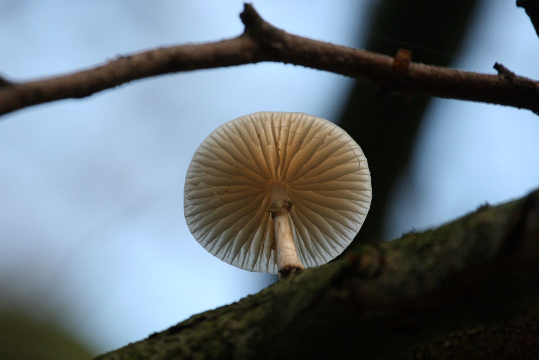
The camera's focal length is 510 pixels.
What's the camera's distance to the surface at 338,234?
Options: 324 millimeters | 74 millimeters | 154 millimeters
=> 154 millimeters
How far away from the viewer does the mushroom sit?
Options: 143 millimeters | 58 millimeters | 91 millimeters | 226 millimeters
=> 143 millimeters
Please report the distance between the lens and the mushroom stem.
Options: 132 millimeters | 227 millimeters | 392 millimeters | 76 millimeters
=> 132 millimeters
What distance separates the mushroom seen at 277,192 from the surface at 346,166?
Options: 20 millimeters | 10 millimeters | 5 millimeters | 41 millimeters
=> 20 millimeters
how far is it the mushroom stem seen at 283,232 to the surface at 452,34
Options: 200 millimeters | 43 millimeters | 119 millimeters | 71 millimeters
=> 71 millimeters
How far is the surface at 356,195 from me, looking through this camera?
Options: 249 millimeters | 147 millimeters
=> 147 millimeters
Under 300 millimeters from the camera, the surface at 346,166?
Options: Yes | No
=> Yes
